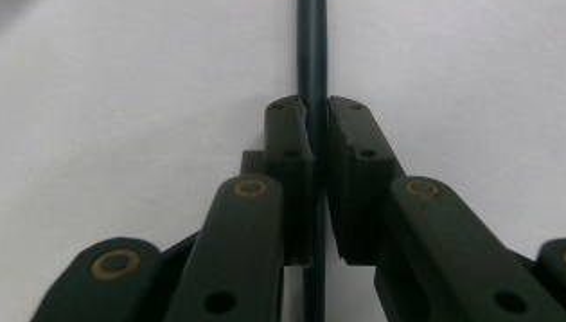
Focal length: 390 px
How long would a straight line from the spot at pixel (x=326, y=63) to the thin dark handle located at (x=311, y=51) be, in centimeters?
~0.6 centimeters

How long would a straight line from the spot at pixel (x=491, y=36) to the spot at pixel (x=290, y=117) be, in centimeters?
~6.7 centimeters

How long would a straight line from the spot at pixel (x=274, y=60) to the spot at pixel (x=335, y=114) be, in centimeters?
~2.8 centimeters

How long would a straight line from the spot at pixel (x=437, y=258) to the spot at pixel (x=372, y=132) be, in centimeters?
~3.4 centimeters

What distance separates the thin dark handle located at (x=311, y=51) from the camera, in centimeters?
~10.0 centimeters

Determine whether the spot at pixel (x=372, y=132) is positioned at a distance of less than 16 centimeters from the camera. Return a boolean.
true

